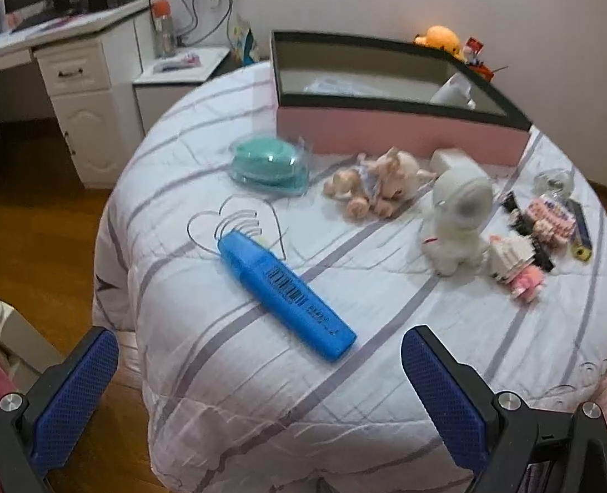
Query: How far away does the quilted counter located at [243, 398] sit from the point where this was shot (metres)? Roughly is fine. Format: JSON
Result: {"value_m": 0.17}
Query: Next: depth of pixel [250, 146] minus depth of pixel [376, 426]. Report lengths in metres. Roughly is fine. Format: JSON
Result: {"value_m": 0.10}
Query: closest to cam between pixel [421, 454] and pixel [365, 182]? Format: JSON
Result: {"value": "pixel [421, 454]"}
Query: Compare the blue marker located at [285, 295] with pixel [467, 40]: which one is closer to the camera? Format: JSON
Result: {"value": "blue marker located at [285, 295]"}
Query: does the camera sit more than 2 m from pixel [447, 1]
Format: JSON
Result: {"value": false}
